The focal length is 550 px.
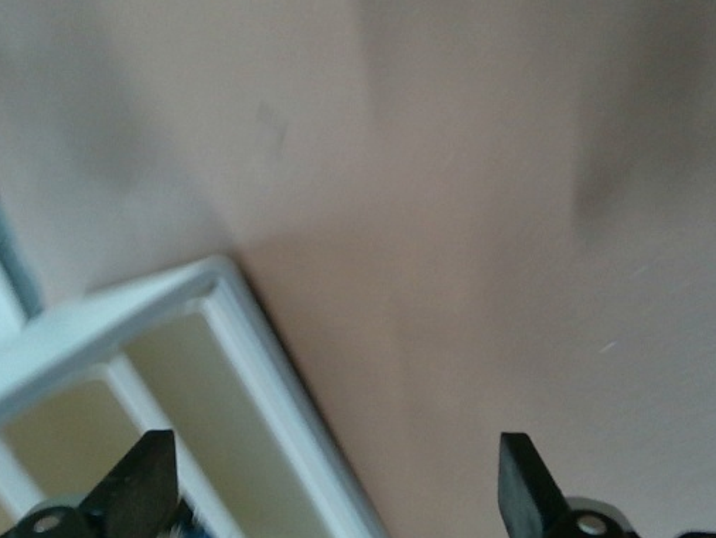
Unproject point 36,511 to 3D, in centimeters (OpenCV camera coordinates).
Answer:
(-6.3, 4.7, 10.9)

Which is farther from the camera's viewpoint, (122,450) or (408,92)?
(122,450)

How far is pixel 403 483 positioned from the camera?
350 millimetres

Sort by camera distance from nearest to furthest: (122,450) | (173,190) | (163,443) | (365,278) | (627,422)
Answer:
(163,443) < (627,422) < (365,278) < (122,450) < (173,190)

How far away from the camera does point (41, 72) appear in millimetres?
408

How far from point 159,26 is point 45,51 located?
154mm

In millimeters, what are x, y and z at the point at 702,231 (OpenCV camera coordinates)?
(106, -11, 164)

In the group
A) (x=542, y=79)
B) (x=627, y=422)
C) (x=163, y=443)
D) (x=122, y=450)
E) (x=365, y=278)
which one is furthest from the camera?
(x=122, y=450)

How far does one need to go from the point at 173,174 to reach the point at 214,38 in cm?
11.2

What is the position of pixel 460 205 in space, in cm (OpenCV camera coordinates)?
(4.1, -2.5, 22.0)

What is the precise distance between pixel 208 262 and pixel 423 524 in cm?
22.0

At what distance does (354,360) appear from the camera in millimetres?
320

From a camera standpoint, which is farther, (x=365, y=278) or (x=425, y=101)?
(x=365, y=278)

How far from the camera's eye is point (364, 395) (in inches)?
13.04

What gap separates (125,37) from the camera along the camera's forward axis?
0.32 m

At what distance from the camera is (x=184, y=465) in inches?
13.21

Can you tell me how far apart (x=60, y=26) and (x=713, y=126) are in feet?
1.25

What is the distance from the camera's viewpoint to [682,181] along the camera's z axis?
0.16 metres

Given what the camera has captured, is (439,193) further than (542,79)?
Yes

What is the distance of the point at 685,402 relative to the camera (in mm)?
196

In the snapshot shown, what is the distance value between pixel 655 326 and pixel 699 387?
26mm

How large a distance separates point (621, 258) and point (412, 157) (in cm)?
8.9

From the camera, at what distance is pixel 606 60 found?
6.26 inches
